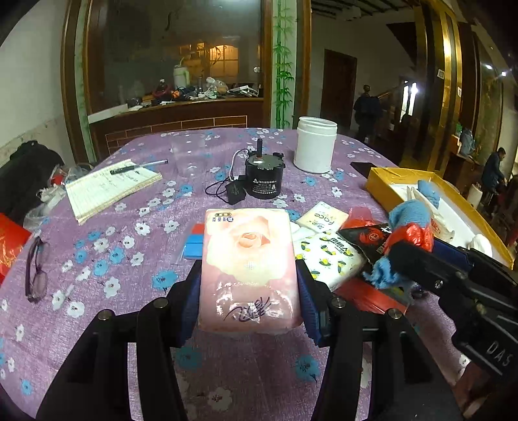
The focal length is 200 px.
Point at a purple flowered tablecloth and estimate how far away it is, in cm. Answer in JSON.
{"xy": [97, 259], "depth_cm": 18.6}
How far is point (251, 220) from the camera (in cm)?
12.2
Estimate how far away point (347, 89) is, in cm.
382.3
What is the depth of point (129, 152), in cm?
50.5
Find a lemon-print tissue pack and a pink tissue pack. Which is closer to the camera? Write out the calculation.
Lemon-print tissue pack: at (327, 256), depth ≈ 15.2 cm
Pink tissue pack: at (248, 269), depth ≈ 10.3 cm
Compare the depths: 10.3 < 15.2
Closer: pink tissue pack
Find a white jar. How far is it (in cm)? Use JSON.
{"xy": [314, 143], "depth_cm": 35.8}
